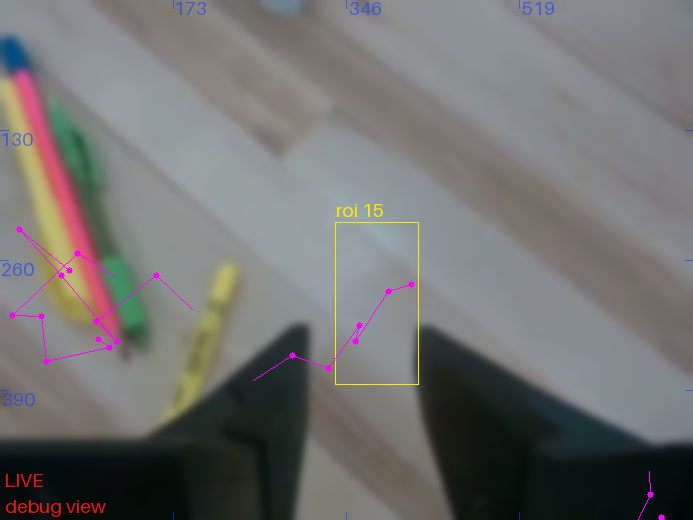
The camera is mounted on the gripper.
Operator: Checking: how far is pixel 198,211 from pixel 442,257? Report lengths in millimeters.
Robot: About 119 millimeters
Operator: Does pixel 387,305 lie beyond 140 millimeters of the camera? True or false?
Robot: True
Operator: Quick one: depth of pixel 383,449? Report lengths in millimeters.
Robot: About 202 millimeters
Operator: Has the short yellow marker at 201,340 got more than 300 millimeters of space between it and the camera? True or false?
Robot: False
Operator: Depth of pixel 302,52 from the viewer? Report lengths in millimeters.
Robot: About 253 millimeters
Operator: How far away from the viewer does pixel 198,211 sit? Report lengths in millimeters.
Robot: About 224 millimeters
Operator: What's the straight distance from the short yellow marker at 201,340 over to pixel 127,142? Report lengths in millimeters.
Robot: About 109 millimeters
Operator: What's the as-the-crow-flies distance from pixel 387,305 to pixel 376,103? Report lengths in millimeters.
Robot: About 107 millimeters
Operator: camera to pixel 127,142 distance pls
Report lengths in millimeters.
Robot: About 230 millimeters
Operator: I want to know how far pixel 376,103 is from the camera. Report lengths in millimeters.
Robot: About 248 millimeters
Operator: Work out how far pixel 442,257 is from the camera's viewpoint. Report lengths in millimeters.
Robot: About 228 millimeters
